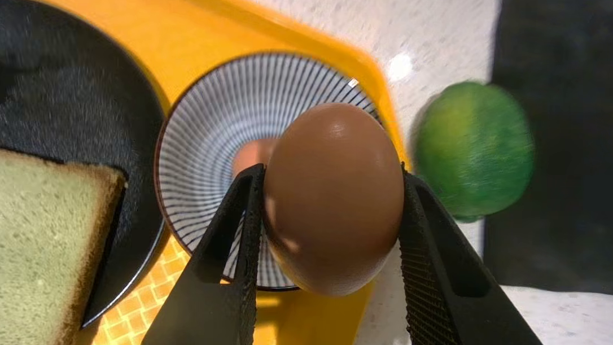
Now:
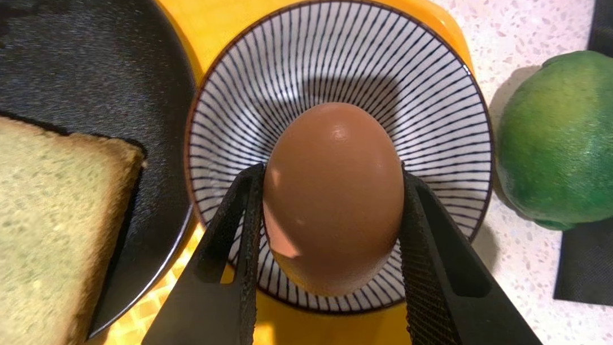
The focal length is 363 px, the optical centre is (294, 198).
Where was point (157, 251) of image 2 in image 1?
[137, 253]
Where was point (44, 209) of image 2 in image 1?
[46, 222]
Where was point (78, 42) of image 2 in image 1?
[71, 91]
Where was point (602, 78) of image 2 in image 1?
[477, 102]
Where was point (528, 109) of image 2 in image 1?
[430, 127]
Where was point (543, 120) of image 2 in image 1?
[440, 135]
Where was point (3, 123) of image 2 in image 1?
[12, 156]
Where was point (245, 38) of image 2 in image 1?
[196, 86]
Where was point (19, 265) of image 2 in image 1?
[26, 267]
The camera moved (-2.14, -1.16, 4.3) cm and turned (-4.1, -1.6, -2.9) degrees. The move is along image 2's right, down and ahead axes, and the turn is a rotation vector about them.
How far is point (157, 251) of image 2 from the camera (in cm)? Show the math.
Same point in image 1: (137, 253)
Lens distortion: small
Without the rotation = (137, 253) rotated by (4.1, 1.6, 2.9) degrees = (148, 219)
Shift in y = 219 - 251 = -32 px
Pixels from centre = 219 - 198 = 21 px
Depth = (focal length * move down - pixels from centre * move ahead) / shift = (363 * (-1.16) - 21 * 4.3) / (-32) = (-421.08 - 90.3) / (-32) = -511.38 / (-32) = 16.0 cm
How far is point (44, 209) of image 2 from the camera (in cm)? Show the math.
Same point in image 1: (46, 222)
Lens distortion: small
Without the rotation = (46, 222) rotated by (4.1, 1.6, 2.9) degrees = (61, 184)
Shift in y = 184 - 209 = -25 px
Pixels from centre = 184 - 198 = -14 px
Depth = (focal length * move down - pixels from centre * move ahead) / shift = (363 * (-1.16) - (-14) * 4.3) / (-25) = (-421.08 - (-60.2)) / (-25) = -360.88 / (-25) = 14.4 cm
